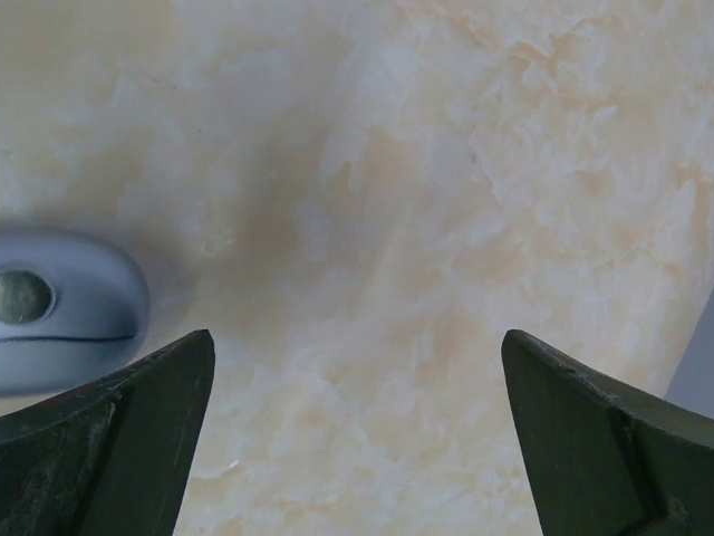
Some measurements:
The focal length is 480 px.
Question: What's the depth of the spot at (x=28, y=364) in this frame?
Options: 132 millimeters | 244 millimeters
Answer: 132 millimeters

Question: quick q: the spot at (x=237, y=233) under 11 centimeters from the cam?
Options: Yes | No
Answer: No

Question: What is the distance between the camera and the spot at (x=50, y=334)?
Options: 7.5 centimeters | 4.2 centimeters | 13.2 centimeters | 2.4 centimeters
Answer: 13.2 centimeters

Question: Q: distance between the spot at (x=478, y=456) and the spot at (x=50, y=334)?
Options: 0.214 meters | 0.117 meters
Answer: 0.214 meters

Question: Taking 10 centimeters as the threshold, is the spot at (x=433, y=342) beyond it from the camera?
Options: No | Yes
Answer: Yes

